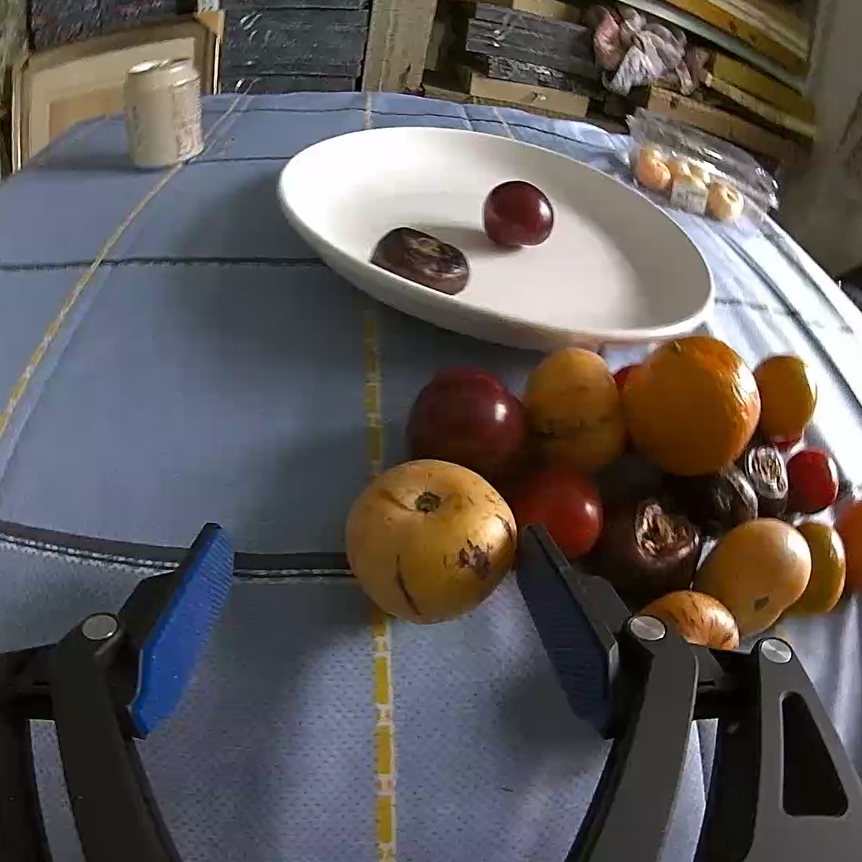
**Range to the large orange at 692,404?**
about 120 millimetres

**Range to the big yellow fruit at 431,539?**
about 111 millimetres

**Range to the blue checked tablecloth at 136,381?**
about 183 millimetres

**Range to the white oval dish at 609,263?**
about 273 millimetres

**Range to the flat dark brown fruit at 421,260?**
about 200 millimetres

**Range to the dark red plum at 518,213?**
about 251 millimetres

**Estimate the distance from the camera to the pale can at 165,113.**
about 301 millimetres

